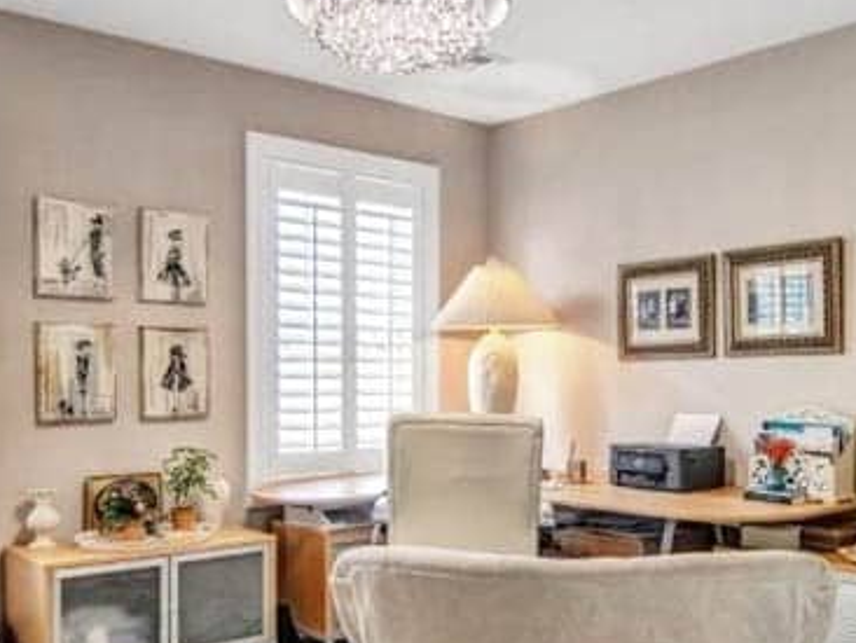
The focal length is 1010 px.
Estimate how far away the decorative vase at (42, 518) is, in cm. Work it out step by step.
Edge pixels: (42, 491), (42, 546)
Real size ≈ 20.4 cm
Size in pixels = 546 - 491 = 55 px
Distance = focal length · real size / size in pixels = 1010 · 20.4 / 55 = 374.6 cm
